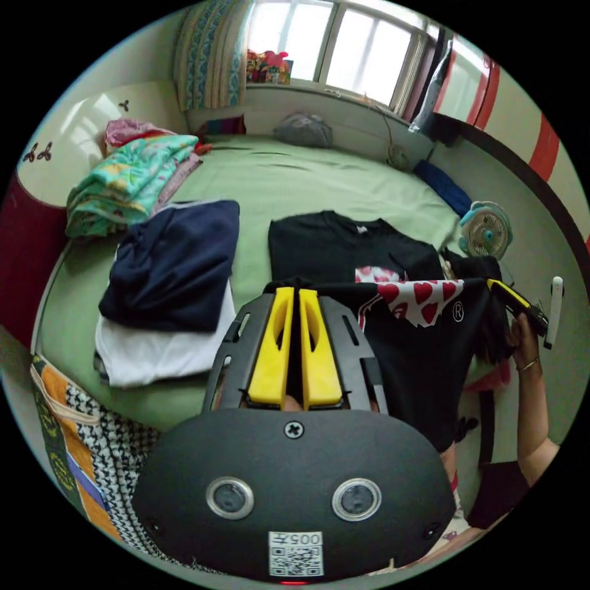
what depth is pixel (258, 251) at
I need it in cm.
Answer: about 39.7 centimetres
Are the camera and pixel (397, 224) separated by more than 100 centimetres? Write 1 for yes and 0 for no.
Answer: 0
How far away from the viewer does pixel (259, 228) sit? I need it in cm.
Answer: about 43.6 centimetres
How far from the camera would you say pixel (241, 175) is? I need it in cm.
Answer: about 61.2 centimetres
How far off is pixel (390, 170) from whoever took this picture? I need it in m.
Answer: about 1.069 metres
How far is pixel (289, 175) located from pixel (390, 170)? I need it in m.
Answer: about 1.034 metres
